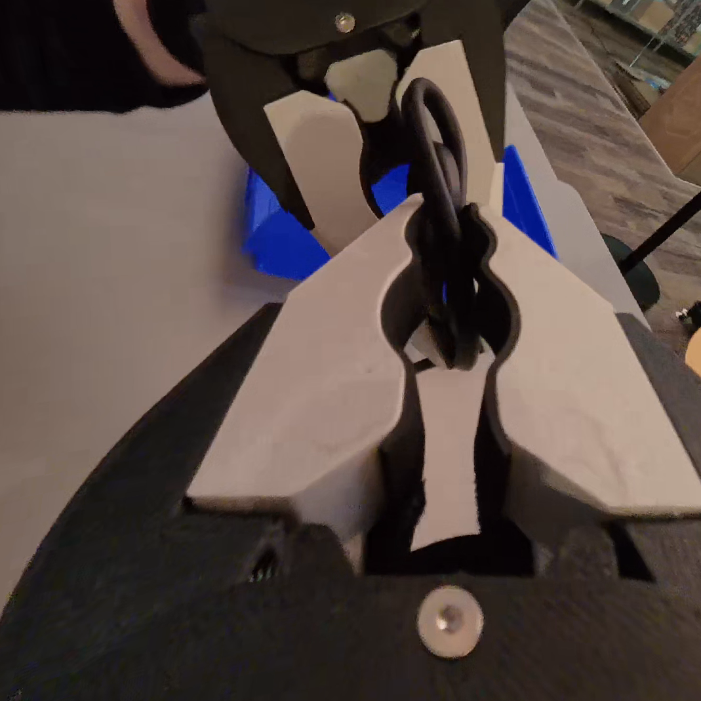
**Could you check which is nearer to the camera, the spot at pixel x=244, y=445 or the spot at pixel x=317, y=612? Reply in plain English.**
Comparing the spot at pixel x=244, y=445 with the spot at pixel x=317, y=612, the nearer to the camera is the spot at pixel x=317, y=612.

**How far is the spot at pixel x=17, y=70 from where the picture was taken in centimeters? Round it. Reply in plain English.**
The range from the camera to the spot at pixel x=17, y=70 is 27 cm.

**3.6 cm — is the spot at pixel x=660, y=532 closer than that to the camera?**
No.

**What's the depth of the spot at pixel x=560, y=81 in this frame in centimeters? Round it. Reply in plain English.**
The camera sees the spot at pixel x=560, y=81 at a depth of 301 cm.

